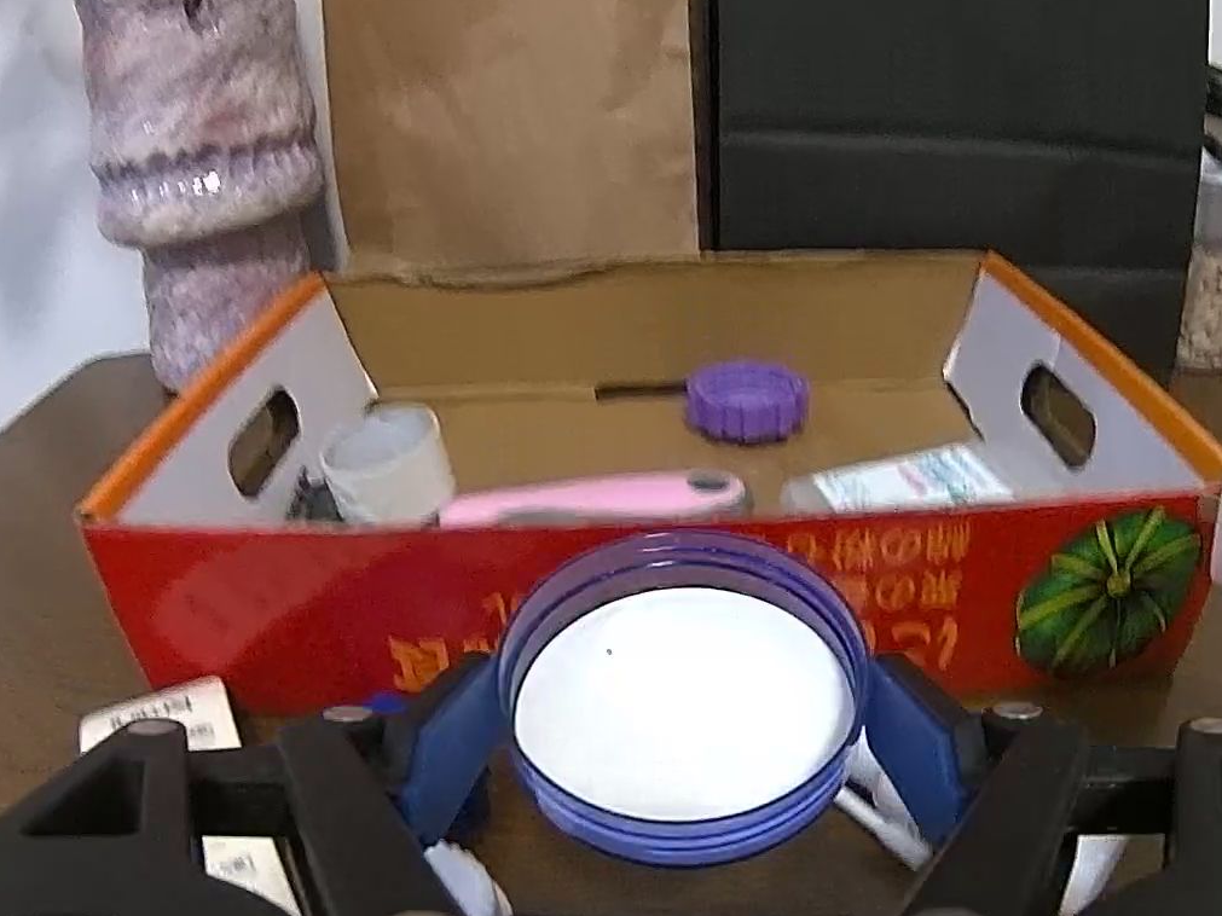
[request] When the brown bag @ <511, 67> is moved to the small white carton @ <904, 477>, does it go right or left in the photo?
A: right
B: left
[reply] A
[request] Does the purple cap @ <747, 399> stay within the width that fits between gripper fingers opened to 4 cm?
A: No
B: Yes
[reply] A
[request] The white cup is the target. Which way does the black bag @ <953, 18> have to move in the image to reach it, right or left?
A: right
B: left
[reply] B
[request] in this photo, which way does the small white carton @ <904, 477> have to slide to end up at the red cardboard box @ <306, 598>: right or left?
A: right
B: left
[reply] B
[request] In the photo, is the purple cap @ <747, 399> right or left of the brown bag @ <511, 67>?
A: right
B: left
[reply] A
[request] In comparison to the red cardboard box @ <306, 598>, how is the brown bag @ <511, 67> placed relative to the camera: farther or closer?
A: closer
B: farther
[reply] B
